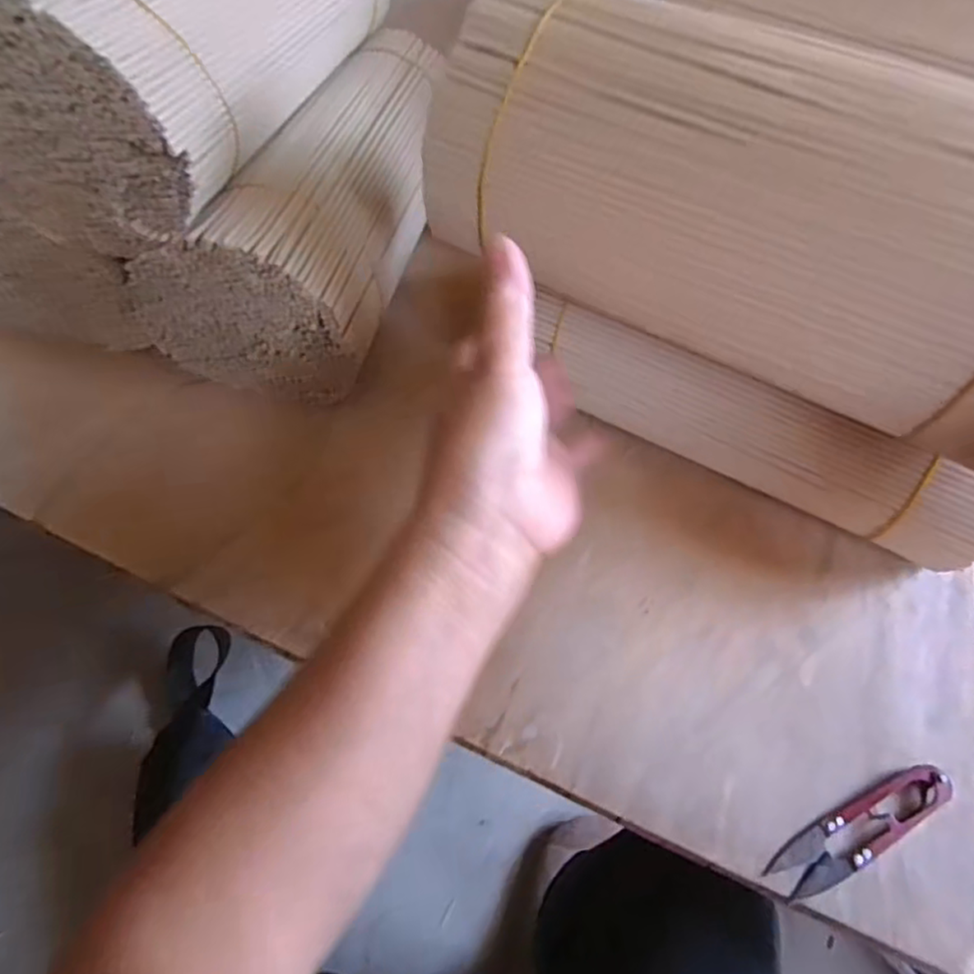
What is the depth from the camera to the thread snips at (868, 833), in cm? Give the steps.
Opposite edges: (763, 877), (937, 768)
Actual span parallel to the image plane ≈ 9.9 cm
Span in the image = √((937 − 763)² + (877 − 768)²) = 205 px
Focal length ≈ 640 px
Distance = focal length × actual span / span in the image = 640 × 9.9 / 205 = 30.9 cm
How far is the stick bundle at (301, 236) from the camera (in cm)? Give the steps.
Opposite edges: (147, 330), (439, 55)
Actual span parallel to the image plane ≈ 29.3 cm
Span in the image = √((439 − 147)² + (330 − 55)²) = 401 px
Distance = focal length × actual span / span in the image = 640 × 29.3 / 401 = 46.8 cm
